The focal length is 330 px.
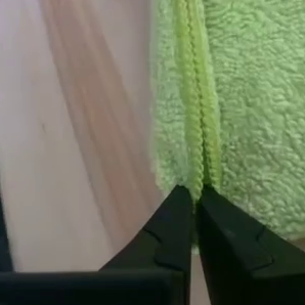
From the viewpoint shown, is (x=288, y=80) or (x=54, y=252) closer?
(x=288, y=80)

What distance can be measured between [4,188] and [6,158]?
0.052 feet

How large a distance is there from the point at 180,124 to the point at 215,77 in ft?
0.069

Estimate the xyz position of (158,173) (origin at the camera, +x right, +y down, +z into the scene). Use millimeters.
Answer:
(2, 7, 119)

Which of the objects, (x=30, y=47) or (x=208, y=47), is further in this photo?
(x=30, y=47)

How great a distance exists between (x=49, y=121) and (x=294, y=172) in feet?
0.372

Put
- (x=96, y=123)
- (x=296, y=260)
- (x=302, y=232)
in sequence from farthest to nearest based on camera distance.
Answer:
(x=96, y=123), (x=302, y=232), (x=296, y=260)

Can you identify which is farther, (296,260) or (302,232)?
(302,232)

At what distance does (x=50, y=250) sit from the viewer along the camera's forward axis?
152 mm

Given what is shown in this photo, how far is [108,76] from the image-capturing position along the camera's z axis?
0.459 feet

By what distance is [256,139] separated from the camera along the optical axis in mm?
106

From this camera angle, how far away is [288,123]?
0.102 metres

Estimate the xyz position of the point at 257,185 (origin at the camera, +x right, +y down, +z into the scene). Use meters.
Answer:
(0.034, 0.011, 0.105)

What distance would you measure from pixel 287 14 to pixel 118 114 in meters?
0.071

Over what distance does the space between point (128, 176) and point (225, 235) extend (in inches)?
2.40

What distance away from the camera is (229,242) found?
0.070 m

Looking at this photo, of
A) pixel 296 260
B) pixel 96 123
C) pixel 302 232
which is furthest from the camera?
pixel 96 123

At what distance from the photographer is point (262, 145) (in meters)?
0.105

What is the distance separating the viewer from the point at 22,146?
17.3 cm

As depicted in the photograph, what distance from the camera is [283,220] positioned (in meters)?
0.100

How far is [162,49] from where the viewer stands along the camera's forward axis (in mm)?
123

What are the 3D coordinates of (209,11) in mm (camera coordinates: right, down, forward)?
(21, -51, 119)

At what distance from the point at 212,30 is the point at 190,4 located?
0.012m
